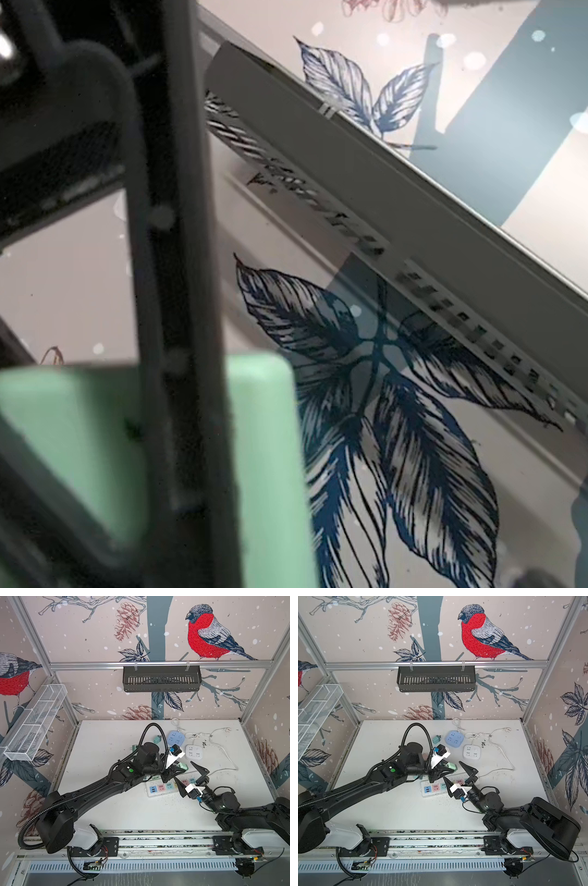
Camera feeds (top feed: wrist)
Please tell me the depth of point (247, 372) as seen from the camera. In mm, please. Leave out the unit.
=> 92
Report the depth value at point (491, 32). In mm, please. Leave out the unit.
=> 698
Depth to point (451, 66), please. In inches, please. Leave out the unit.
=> 27.5
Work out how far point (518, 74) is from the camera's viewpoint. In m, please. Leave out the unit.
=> 0.688
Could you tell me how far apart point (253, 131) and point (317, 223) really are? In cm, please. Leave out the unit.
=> 17.1
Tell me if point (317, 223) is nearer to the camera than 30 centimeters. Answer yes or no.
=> no
